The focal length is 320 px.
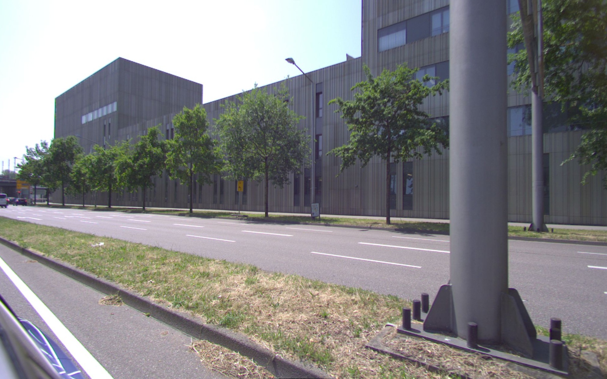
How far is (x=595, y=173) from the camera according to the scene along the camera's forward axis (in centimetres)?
1768

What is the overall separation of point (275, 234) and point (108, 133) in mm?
61004

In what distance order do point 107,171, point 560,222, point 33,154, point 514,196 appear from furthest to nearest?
point 33,154, point 107,171, point 514,196, point 560,222

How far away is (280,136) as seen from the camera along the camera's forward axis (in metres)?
23.7

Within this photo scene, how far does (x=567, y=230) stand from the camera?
604 inches

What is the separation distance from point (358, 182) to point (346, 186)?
1.22 meters

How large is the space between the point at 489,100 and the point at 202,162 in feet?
93.9

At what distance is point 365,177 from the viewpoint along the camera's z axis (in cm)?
2654

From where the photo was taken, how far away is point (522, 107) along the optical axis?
19980 mm

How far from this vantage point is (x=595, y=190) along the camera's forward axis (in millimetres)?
17668

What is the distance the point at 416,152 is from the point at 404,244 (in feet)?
49.9

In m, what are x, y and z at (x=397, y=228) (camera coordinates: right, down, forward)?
(5.11, 2.03, 16.25)

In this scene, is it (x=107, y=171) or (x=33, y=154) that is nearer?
(x=107, y=171)

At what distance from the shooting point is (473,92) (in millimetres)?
2388

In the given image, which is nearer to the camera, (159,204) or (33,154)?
(159,204)

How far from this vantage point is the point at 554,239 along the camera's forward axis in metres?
12.3

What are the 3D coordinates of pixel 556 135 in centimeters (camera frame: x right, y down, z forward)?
(1519, -300, 1857)

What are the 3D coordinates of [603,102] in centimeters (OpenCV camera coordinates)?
(1416, -388, 1468)

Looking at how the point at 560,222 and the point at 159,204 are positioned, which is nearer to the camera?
the point at 560,222

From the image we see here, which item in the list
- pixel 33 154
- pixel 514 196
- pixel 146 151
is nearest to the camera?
pixel 514 196

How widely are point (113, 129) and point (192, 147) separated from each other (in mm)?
39689

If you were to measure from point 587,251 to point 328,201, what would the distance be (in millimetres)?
20214

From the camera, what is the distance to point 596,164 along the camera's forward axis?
17695 millimetres
